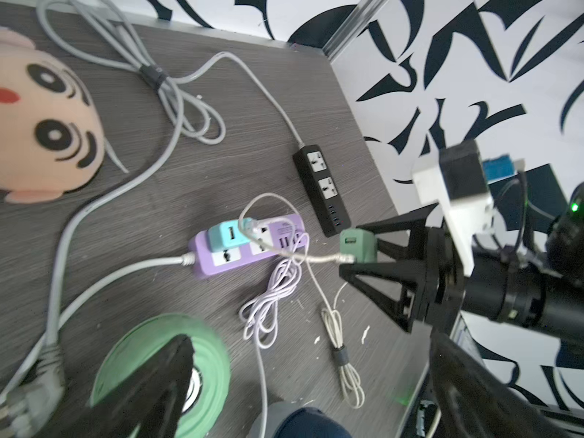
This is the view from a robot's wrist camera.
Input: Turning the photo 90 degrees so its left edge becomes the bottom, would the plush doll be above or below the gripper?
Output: Below.
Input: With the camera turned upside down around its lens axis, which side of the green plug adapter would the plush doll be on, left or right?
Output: Right.
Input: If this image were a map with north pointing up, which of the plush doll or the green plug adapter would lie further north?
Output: The plush doll.
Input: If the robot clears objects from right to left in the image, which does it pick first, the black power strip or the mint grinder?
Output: The black power strip.
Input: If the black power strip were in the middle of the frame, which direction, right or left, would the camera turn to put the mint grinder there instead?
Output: Left.
